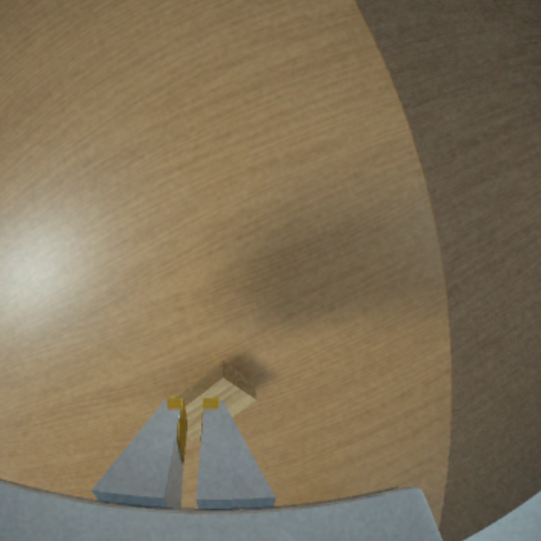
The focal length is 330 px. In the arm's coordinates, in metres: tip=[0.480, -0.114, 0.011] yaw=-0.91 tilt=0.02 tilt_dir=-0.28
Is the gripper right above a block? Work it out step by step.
Block: at (217, 386)
Spot straight below the gripper: (200, 344)
Gap right in the picture ≈ 0.009 m
Gap up in the picture ≈ -0.017 m
Picture right, in the arm's axes = (cos(yaw), sin(yaw)) = (cos(-0.91), sin(-0.91)) = (0.614, -0.790)
Picture up, in the arm's axes = (-sin(yaw), cos(yaw)) = (0.790, 0.614)
Move = gap right × picture right + gap up × picture up = 0.009 × (0.614, -0.790) + (-0.017) × (0.790, 0.614) = (-0.008, -0.018) m
Goal = tip + move = (0.480, -0.114) + (-0.008, -0.018) = (0.472, -0.132) m
Distance to move = √((-0.008)² + (-0.018)²) = 0.01970 m
Lined up (within 0.02 m)? 0.01970 < 0.02, so yes
